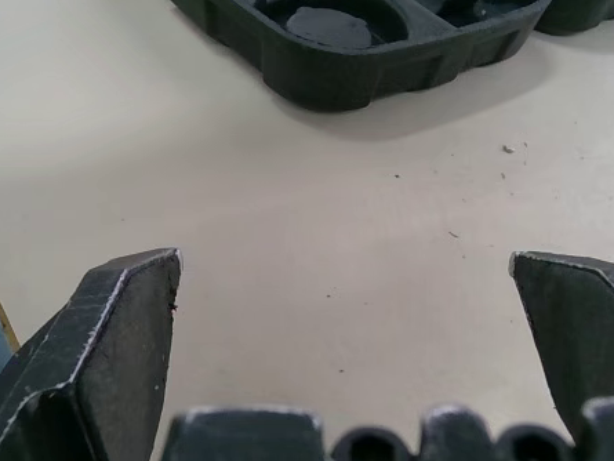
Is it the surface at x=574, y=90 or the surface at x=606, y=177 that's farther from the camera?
surface at x=574, y=90

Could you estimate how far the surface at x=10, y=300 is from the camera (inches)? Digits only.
5.3

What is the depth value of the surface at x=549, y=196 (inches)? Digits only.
7.5

